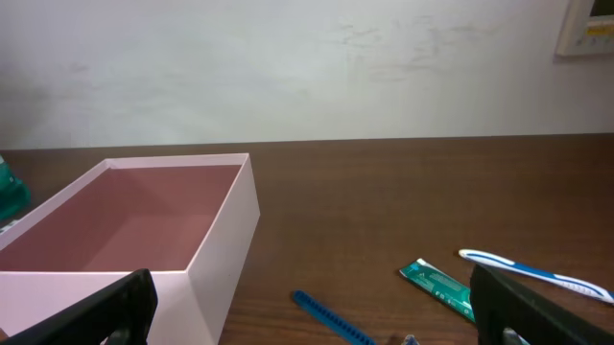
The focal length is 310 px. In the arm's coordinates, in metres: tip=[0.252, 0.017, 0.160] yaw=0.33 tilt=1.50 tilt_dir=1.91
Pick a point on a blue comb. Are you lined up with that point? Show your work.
Blue comb: at (331, 321)
Going straight down, the gripper lands: below the image
Offset right in the image ≈ 0.010 m
Offset up in the image ≈ 0.107 m
Image right, in the arm's axes = (cos(yaw), sin(yaw)) = (cos(0.33), sin(0.33)) = (0.946, 0.324)
Image up, in the arm's axes = (-sin(yaw), cos(yaw)) = (-0.324, 0.946)
Move = offset right * image right + offset up * image up = 0.010 * (0.946, 0.324) + 0.107 * (-0.324, 0.946) = (-0.025, 0.104) m
Target = tip + move = (0.252, 0.017) + (-0.025, 0.104) = (0.227, 0.121) m
Length of the move = sqrt((-0.025)^2 + 0.104^2) = 0.107 m
Lined up (within 0.02 m)? 0.107 >= 0.02, so no
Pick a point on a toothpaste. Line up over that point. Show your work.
Toothpaste: at (436, 282)
Going straight down, the gripper lands: below the image
Offset right in the image ≈ 0.111 m
Offset up in the image ≈ 0.138 m
Image right, in the arm's axes = (cos(yaw), sin(yaw)) = (cos(0.33), sin(0.33)) = (0.946, 0.324)
Image up, in the arm's axes = (-sin(yaw), cos(yaw)) = (-0.324, 0.946)
Move = offset right * image right + offset up * image up = 0.111 * (0.946, 0.324) + 0.138 * (-0.324, 0.946) = (0.060, 0.167) m
Target = tip + move = (0.252, 0.017) + (0.060, 0.167) = (0.312, 0.184) m
Length of the move = sqrt(0.060^2 + 0.167^2) = 0.177 m
Lined up to begin with (within 0.02 m)? 0.177 >= 0.02, so no
